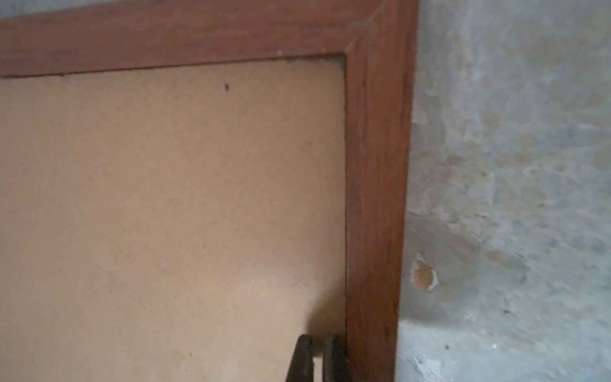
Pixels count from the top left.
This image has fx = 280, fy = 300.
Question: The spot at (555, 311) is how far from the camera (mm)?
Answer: 77

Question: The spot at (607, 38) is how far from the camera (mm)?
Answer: 58

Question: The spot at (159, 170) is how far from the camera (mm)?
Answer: 97

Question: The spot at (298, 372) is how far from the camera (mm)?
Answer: 75

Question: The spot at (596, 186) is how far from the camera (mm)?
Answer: 65

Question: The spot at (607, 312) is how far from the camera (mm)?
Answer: 72

